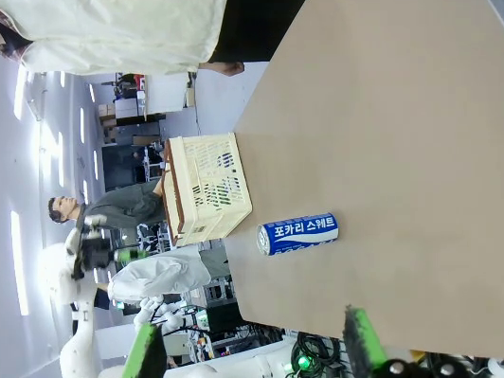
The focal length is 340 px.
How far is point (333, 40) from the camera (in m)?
0.474
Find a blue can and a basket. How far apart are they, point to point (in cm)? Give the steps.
Blue can: at (295, 234), depth ≈ 54.5 cm
Basket: at (207, 198), depth ≈ 91.6 cm
Difference in the image plane ≈ 22.1 cm
Depth difference = 91.6 - 54.5 = 37.1 cm
Total distance = √(difference in the image plane² + depth difference²) = √(22.1² + 37.1²) = 43.2 cm
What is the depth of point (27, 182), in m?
3.423
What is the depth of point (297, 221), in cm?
55.6
